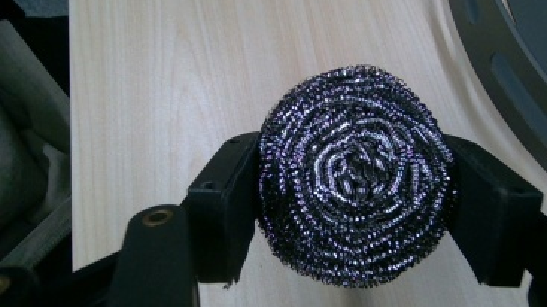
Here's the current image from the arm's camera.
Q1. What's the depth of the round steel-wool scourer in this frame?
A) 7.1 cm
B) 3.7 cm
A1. A)

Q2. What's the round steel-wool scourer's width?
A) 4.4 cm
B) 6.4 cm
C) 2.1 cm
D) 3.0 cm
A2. A)

